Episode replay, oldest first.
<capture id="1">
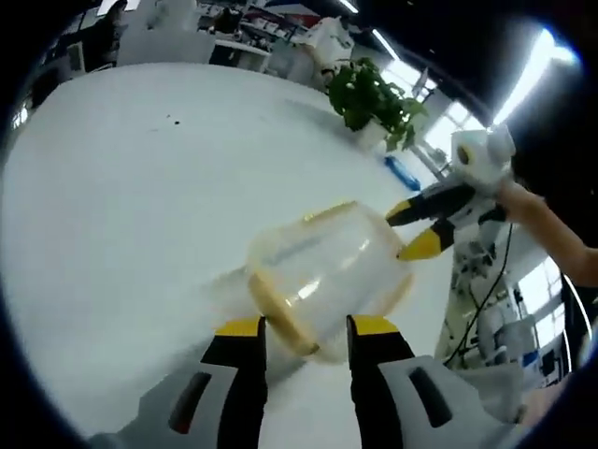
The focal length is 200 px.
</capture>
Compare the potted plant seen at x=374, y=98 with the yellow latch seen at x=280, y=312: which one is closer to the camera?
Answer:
The yellow latch.
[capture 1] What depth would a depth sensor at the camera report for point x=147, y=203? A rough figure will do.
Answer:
169 mm.
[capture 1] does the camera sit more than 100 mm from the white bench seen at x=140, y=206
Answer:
Yes.
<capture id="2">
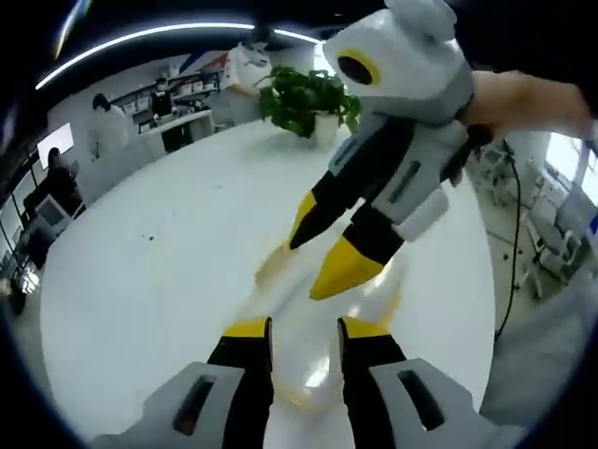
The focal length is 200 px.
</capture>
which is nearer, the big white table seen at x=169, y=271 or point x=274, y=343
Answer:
Point x=274, y=343.
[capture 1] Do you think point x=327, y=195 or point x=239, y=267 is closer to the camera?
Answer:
Point x=239, y=267.
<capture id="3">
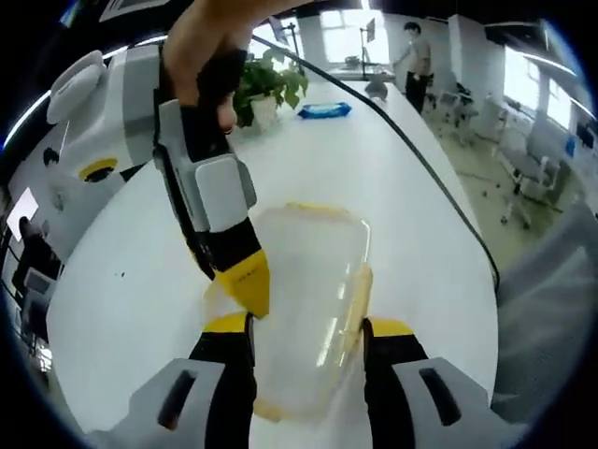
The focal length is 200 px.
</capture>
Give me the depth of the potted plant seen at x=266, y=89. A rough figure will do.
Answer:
484 mm.
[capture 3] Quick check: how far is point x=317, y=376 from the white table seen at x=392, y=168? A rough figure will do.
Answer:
353 mm.
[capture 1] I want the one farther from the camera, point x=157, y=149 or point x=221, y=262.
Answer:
Point x=157, y=149.
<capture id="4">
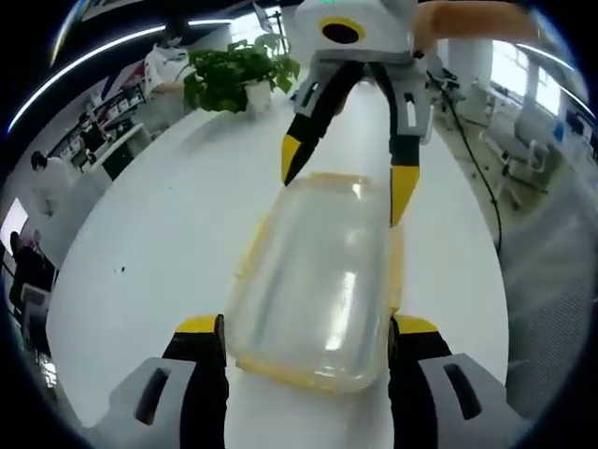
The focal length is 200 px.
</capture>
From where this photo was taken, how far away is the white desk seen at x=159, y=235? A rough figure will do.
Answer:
282 mm.
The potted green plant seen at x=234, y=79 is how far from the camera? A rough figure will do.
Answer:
415 mm.
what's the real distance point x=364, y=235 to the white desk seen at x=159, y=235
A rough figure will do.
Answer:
334 mm.
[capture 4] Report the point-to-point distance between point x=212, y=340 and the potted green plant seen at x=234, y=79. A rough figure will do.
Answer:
586 mm.
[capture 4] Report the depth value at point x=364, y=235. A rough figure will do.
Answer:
230 mm.
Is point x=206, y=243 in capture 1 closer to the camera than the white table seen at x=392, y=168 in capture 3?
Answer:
Yes.
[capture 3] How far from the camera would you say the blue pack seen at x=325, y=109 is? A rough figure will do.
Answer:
582 mm.
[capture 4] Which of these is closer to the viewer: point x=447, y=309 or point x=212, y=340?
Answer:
Point x=212, y=340.
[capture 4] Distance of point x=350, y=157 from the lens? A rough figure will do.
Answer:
335 mm.
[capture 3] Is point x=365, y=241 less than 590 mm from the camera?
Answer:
Yes.
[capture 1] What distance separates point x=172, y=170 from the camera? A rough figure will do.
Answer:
212 mm.
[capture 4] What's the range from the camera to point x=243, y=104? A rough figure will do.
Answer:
491 mm.
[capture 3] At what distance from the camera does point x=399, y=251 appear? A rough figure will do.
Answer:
223 mm.
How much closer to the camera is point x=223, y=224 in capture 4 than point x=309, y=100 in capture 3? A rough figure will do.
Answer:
568 mm.
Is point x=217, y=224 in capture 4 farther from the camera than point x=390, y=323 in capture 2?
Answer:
Yes.
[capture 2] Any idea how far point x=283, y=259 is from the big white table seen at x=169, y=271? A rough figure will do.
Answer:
186 mm.
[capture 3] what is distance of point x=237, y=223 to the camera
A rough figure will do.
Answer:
83 mm.
